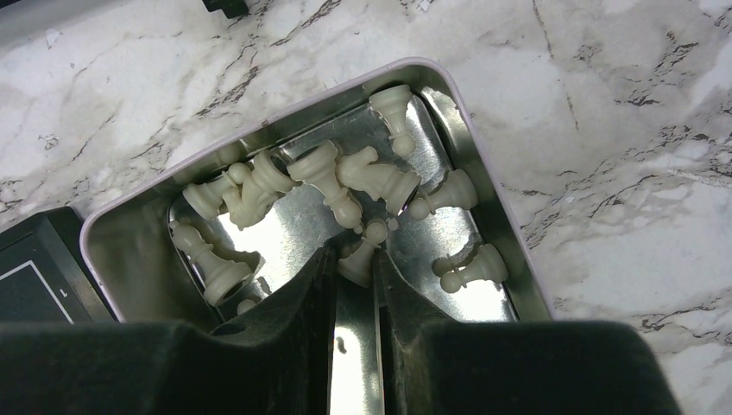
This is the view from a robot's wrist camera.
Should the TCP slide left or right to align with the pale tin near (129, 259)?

Left

